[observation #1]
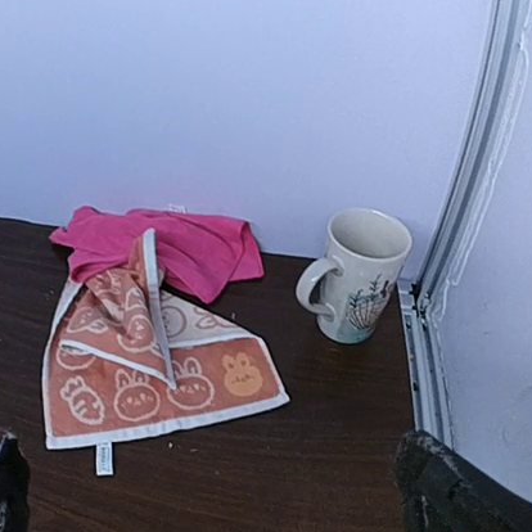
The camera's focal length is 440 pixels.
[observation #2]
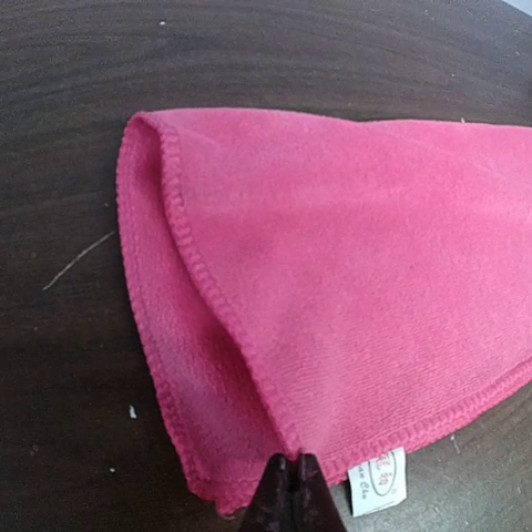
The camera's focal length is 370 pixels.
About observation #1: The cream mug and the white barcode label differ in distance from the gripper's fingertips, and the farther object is the cream mug.
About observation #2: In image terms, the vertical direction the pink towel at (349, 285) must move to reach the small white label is down.
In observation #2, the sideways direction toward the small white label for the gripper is right.
